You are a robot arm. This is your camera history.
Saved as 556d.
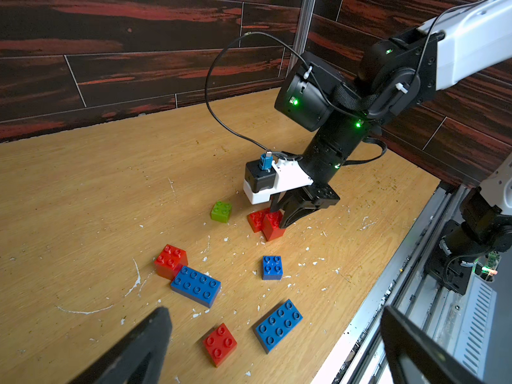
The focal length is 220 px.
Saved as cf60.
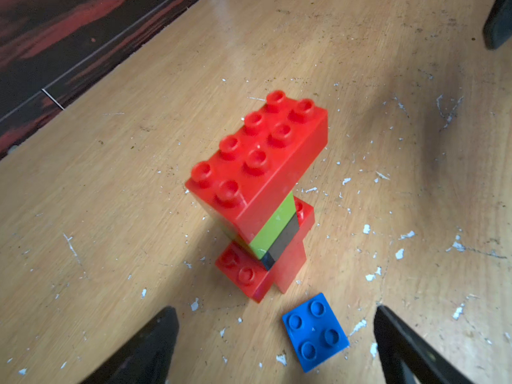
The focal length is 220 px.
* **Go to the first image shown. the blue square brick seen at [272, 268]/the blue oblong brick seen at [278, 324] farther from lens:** The blue square brick
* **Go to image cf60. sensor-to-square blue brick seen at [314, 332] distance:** 13 cm
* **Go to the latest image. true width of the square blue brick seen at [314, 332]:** 3 cm
